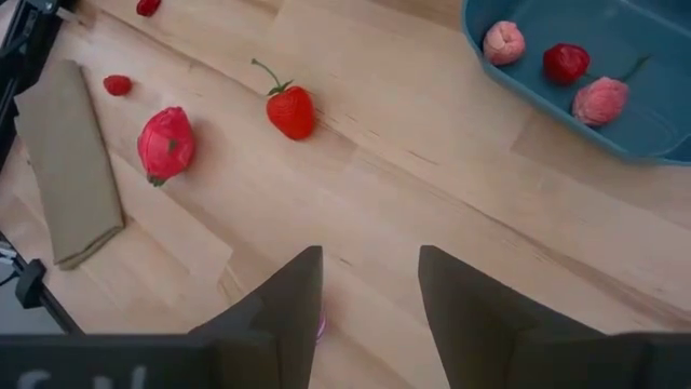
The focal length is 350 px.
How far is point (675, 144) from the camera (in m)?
0.204
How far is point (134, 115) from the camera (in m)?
0.398
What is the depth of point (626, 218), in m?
0.212
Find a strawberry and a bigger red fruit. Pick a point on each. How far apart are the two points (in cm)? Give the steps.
Strawberry: pixel (288, 104), depth: about 27.8 cm
Bigger red fruit: pixel (166, 138), depth: about 31.9 cm
Offset across the image: about 12.0 cm
Depth offset = 31.9 - 27.8 = 4.1 cm
Straight-line distance = sqrt(offset across the image^2 + depth offset^2) = sqrt(12.0^2 + 4.1^2) = 12.7 cm
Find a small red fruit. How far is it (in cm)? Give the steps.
Pixel: (565, 58)
Opposite edges: (566, 43), (566, 84)
Size in pixels = 84 - 43 = 41 px
Physical size: about 2.4 cm
Depth = focal length * physical size / size in pixels = 350 * 2.4 / 41 = 20.5 cm
